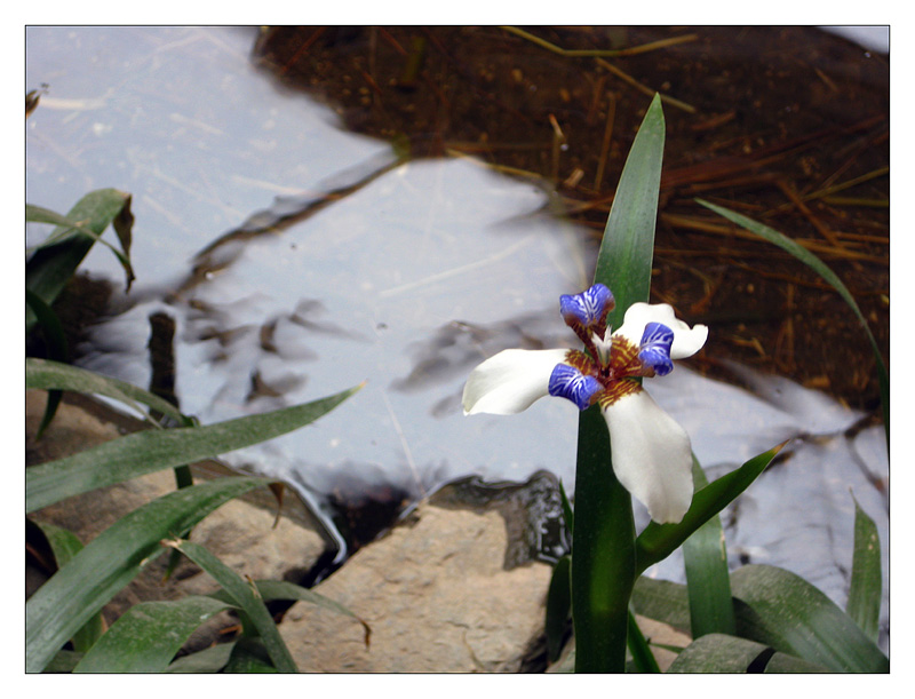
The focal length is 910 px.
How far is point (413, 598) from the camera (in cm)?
52.9
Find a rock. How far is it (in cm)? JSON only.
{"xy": [215, 531], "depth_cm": 55.1}
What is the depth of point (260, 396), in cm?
63.4
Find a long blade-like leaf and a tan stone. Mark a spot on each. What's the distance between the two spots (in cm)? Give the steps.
Long blade-like leaf: pixel (162, 451), depth ≈ 44.8 cm
Tan stone: pixel (427, 602), depth ≈ 52.7 cm
Difference across the image ≈ 16.0 cm
Depth difference = 52.7 − 44.8 = 7.9 cm
Total distance = √(difference across the image² + depth difference²) = √(16.0² + 7.9²) = 17.8 cm
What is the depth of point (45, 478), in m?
0.438
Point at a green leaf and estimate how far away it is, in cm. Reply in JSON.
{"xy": [595, 457], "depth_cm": 35.1}
